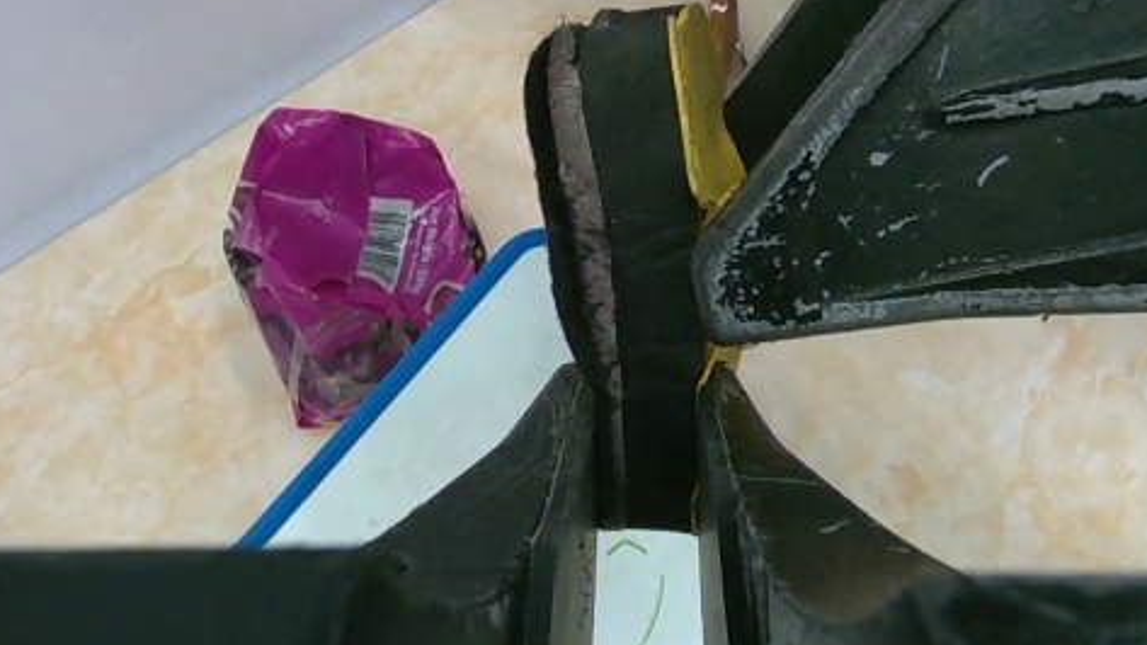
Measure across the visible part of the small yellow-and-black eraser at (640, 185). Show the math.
Actual size ≈ 6.4 cm
Endpoints: (612, 11), (692, 494)
Apparent size = sqrt((692 - 612)^2 + (494 - 11)^2) = 490 px
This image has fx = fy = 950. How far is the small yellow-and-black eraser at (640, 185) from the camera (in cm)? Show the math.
Distance from the camera = focal length * actual size / apparent size = 950 * 6.4 / 490 = 12.4 cm
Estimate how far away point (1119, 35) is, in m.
0.096
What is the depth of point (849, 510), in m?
0.088
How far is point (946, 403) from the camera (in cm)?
45.6
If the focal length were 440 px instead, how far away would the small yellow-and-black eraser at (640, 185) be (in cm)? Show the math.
Distance from the camera = focal length * actual size / apparent size = 440 * 6.4 / 490 = 5.7 cm
